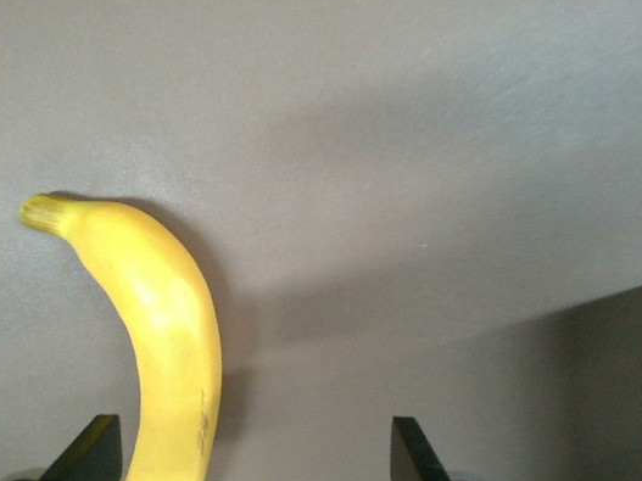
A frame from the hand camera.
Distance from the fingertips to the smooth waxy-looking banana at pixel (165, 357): 5.9 cm.
